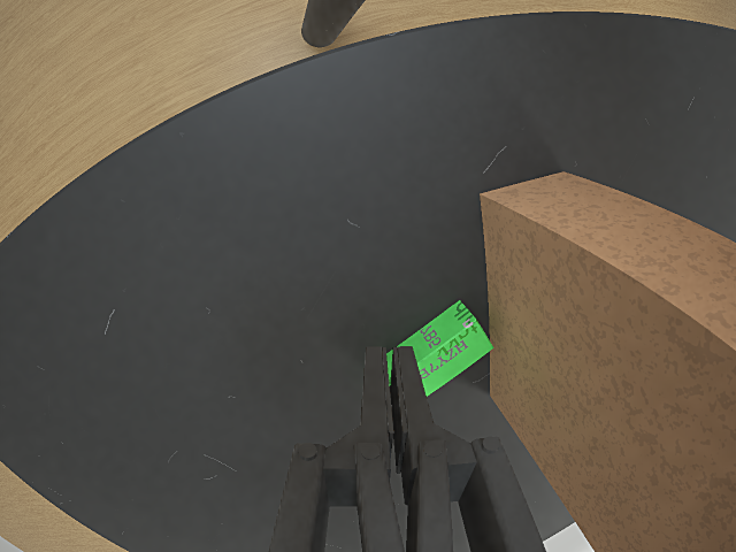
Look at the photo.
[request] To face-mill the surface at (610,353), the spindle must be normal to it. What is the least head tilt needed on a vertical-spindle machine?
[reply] 90°.
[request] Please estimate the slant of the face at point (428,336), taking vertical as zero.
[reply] 0°.
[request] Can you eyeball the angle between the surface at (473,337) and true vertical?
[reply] 90°.
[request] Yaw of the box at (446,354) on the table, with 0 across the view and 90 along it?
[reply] 35°.
